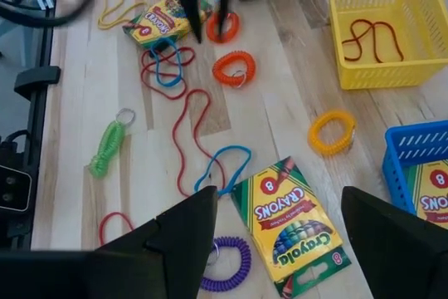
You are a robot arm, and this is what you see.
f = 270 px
Q: Determine if the crayola crayon box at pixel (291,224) is positioned left of the end effector.
A: nope
Q: Along the gripper's axis, how far is the yellow basket at pixel (353,41) ahead of the jaws? Report lengths in millimetres.
A: 270 mm
Q: If the hand keeps moving straight where it points, how far until the fingertips are level with the crayola crayon box? Report lengths in millimetres.
A: 116 mm
Q: Teleop check: in the wrist view, should I jog up or down to line up with the yellow basket at pixel (353,41), and how far? Report lengths in millimetres.
A: up by 65 mm
Q: In the image, to point at the crayola crayon box, up or down for the end effector?
A: down
Q: Exercise: find the lateral displacement from the fingertips to the blue basket at pixel (427,154). Report lengths in millimetres.
A: right by 156 mm
Q: Side offset from my fingertips to the yellow basket at pixel (353,41)? Report lengths in millimetres.
A: right by 115 mm
